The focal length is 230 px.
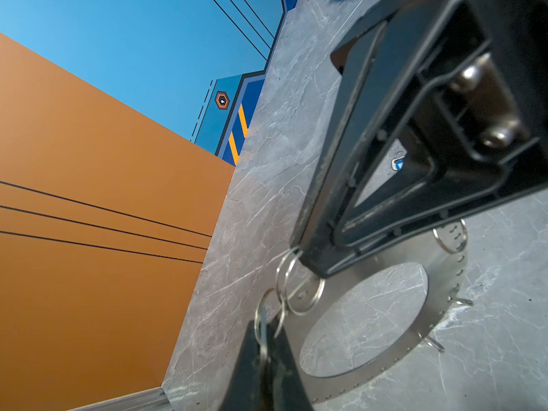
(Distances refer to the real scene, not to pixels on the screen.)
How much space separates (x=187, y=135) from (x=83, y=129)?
20.6cm

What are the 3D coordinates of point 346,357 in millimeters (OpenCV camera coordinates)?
(111, 218, 364)

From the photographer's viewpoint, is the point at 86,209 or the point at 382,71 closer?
the point at 382,71

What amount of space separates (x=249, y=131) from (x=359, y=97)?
25.37 inches

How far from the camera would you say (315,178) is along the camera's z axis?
8.3 cm

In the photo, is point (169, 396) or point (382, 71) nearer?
point (382, 71)

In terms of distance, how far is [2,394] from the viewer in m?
0.394

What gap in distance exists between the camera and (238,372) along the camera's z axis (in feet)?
0.224

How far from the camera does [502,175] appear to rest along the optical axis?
0.230 feet

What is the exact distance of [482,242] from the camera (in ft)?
0.997

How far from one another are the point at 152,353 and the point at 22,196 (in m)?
0.440

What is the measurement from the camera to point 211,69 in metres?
0.579

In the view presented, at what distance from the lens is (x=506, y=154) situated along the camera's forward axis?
6.8cm

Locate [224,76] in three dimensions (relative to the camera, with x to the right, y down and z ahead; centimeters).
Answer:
(-13.4, -32.5, 61.0)

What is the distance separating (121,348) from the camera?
529 mm

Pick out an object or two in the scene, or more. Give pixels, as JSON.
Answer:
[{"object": "keyring", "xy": [443, 284]}]

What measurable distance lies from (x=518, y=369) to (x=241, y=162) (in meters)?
0.608
